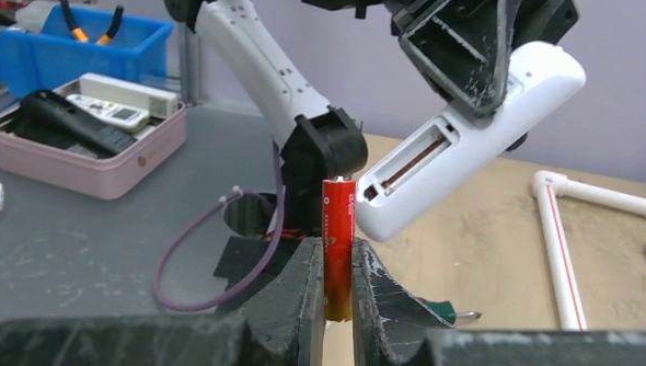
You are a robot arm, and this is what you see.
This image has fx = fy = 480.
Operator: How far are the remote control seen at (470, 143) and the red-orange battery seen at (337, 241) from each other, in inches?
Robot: ~5.1 in
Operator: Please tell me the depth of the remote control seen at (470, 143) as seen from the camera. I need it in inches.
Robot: ~9.4 in
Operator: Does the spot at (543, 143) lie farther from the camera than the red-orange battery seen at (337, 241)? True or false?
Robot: True
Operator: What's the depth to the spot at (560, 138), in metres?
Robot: ~0.789 m
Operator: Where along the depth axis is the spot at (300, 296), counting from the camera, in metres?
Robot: ~0.094 m
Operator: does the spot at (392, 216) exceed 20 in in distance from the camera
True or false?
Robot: False
